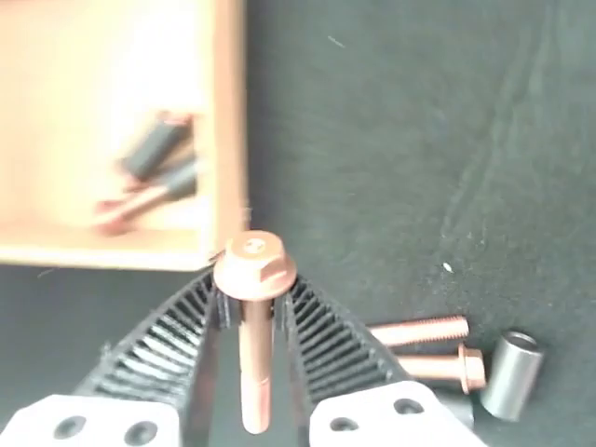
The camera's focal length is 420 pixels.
Q: What would a ruler say the spare sleeve is, lengthwise (cm)?
A: 4.1 cm
